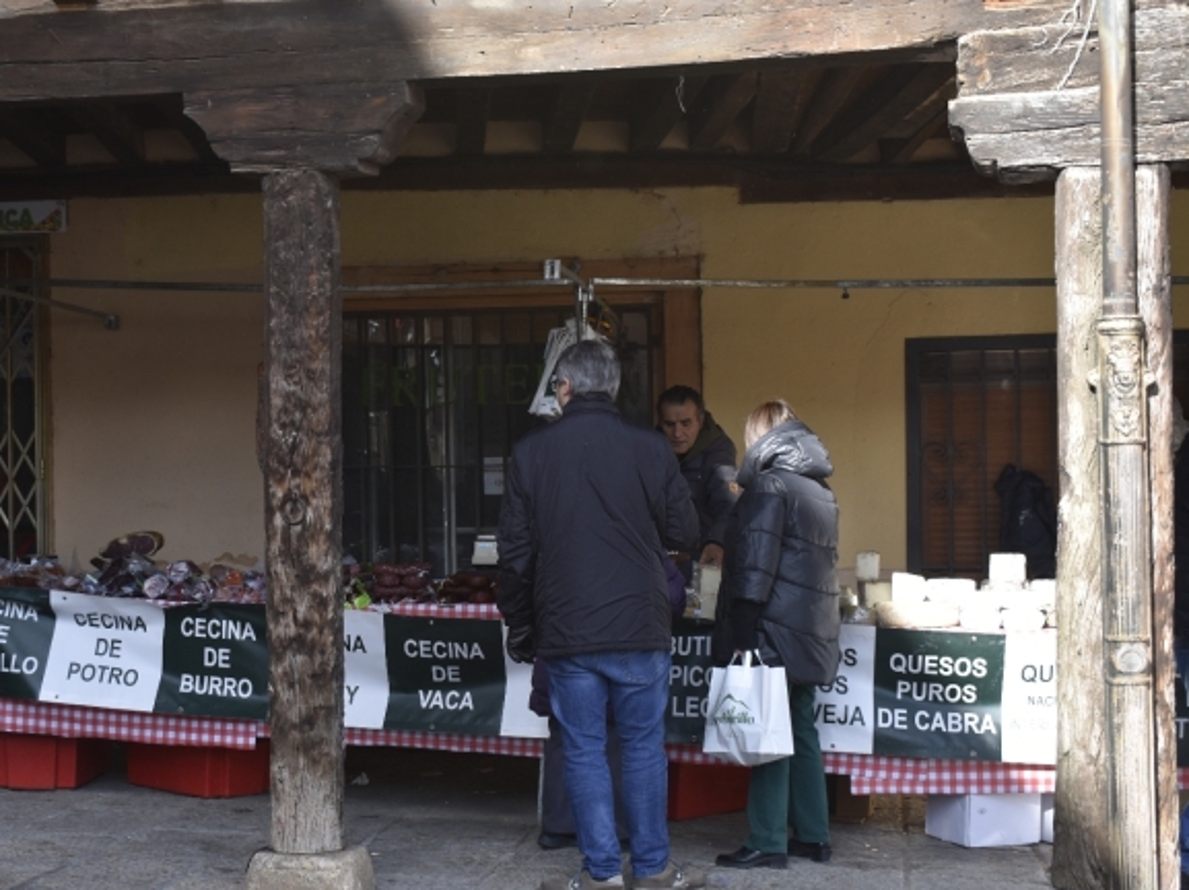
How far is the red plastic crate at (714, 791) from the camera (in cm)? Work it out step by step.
Edge pixels: (668, 791), (748, 791)
Physical size ≈ 34.3 cm
Size in the image = 748 - 668 = 80 px
Focal length ≈ 1600 px
Depth = focal length · physical size / size in the image = 1600 · 34.3 / 80 = 686.0 cm
